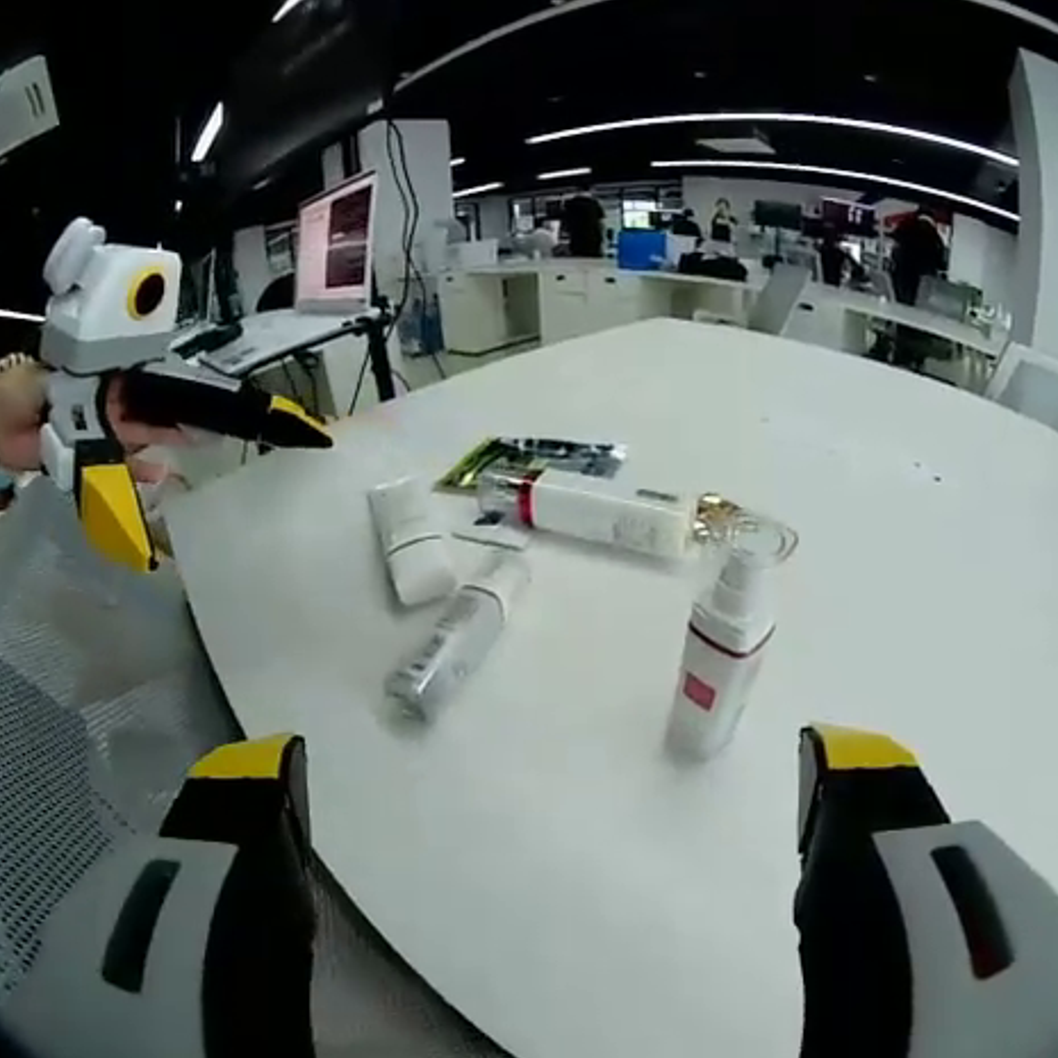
The estimated width of the small tube located at (476, 615) is 1.3 inches.
